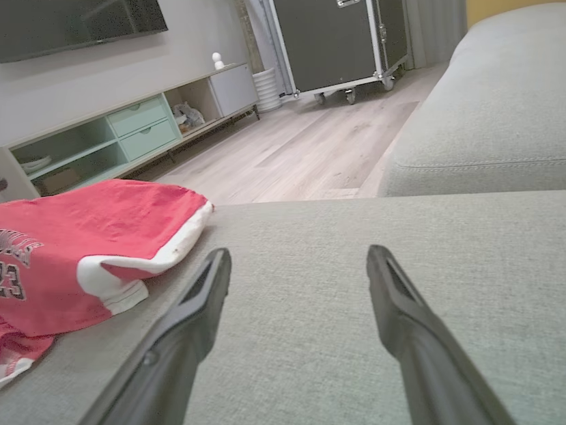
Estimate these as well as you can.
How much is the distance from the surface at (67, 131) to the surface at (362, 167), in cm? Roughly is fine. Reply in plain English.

Straight-line distance, the surface at (67, 131) to the surface at (362, 167): 169 cm.

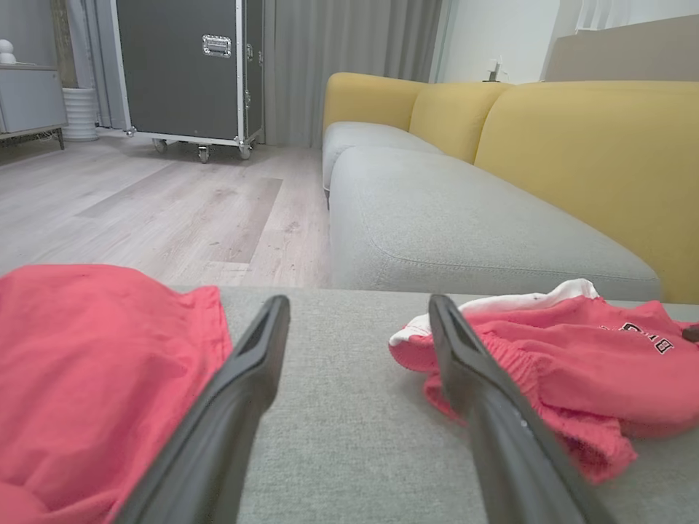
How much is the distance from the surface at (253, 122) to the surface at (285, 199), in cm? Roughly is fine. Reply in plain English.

Straight-line distance, the surface at (253, 122) to the surface at (285, 199): 118 cm.

